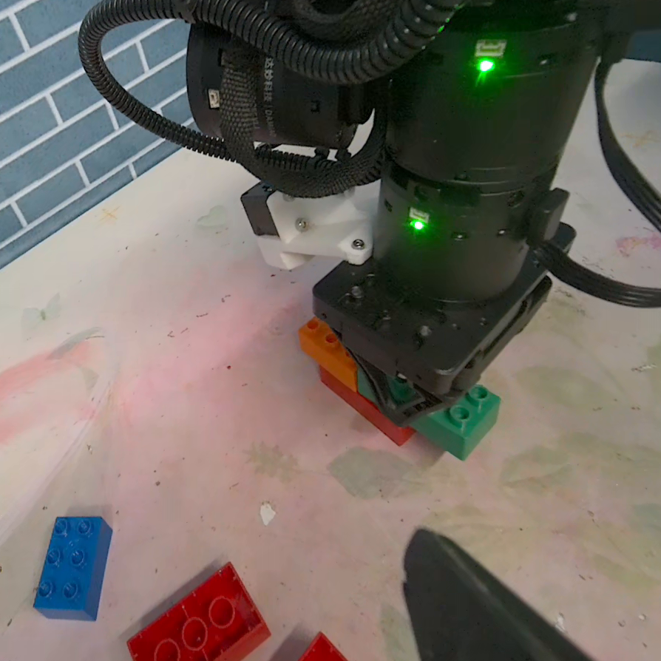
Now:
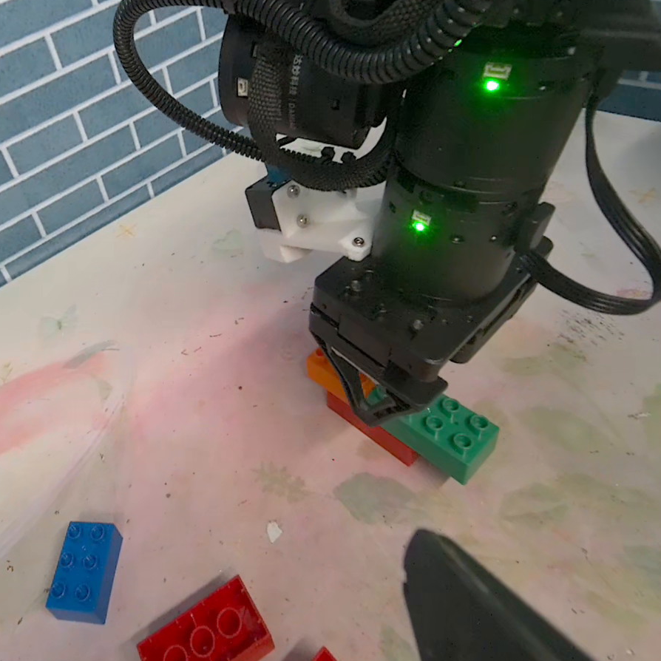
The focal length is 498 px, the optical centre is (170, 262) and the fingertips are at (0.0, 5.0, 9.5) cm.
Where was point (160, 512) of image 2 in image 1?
[149, 501]
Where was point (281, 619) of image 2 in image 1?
[276, 604]
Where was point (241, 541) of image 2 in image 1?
[233, 526]
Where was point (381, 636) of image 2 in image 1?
[381, 616]
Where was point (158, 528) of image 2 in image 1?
[148, 517]
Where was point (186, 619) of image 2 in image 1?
[178, 612]
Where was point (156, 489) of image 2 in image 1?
[145, 477]
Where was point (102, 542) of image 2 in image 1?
[89, 536]
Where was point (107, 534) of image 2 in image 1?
[95, 528]
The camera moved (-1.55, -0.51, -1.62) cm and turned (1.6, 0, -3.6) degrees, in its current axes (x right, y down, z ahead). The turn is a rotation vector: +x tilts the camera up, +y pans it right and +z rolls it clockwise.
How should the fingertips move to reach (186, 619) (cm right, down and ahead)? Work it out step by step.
In image 1: (178, 612)
Lens distortion: small
Corrected for the turn = (178, 612) rotated by (-1.6, 0, 3.6) degrees = (155, 633)
Disparity in x = 155 - 186 = -31 px
Pixels from centre = 155 - 170 = -15 px
Depth = (focal length · move right - pixels from centre · move ahead) / disparity = (498 · (-1.55) - (-15) · (-1.62)) / (-31) = (-771.9 - 24.3) / (-31) = -796.2 / (-31) = 25.7 cm
Right of the camera ≈ 0.9 cm
Down from the camera ≈ 17.2 cm
Offset = (right, down, depth) - fingertips = (0.9, 17.2, 25.7) - (0.0, 5.0, 9.5) = (0.9, 12.2, 16.2) cm
Would closing now pinch that exact spot? no
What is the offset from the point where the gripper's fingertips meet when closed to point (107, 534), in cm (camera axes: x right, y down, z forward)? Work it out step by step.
In image 1: (95, 528)
Lens distortion: small
Corrected for the turn = (95, 528) rotated by (-1.6, 0, 3.6) degrees = (77, 541)
Disparity in x = 77 - 107 = -30 px
Pixels from centre = 77 - 170 = -93 px
Depth = (focal length · move right - pixels from centre · move ahead) / disparity = (498 · (-1.55) - (-93) · (-1.62)) / (-30) = (-771.9 - 150.66) / (-30) = -922.56 / (-30) = 30.8 cm
Right of the camera ≈ -3.8 cm
Down from the camera ≈ 15.7 cm
Offset = (right, down, depth) - fingertips = (-3.8, 15.7, 30.8) - (0.0, 5.0, 9.5) = (-3.8, 10.7, 21.3) cm
Would closing now pinch that exact spot? no
